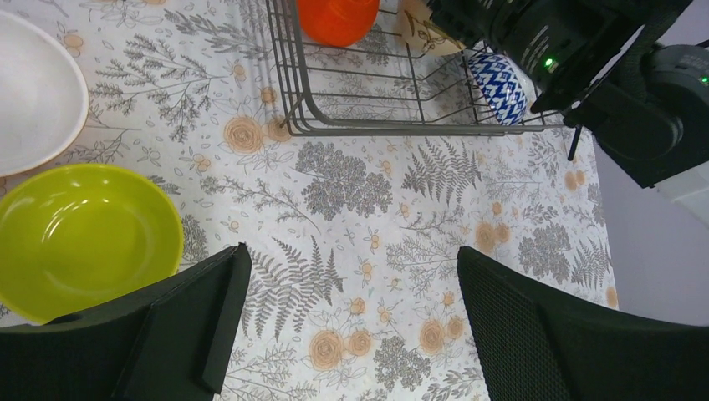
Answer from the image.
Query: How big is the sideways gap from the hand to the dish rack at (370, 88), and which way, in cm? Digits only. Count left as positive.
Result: -2.0
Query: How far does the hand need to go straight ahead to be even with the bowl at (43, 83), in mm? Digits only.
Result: 163
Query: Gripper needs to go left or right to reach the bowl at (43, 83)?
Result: left
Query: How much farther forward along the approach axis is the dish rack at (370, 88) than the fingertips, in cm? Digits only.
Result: 33.3
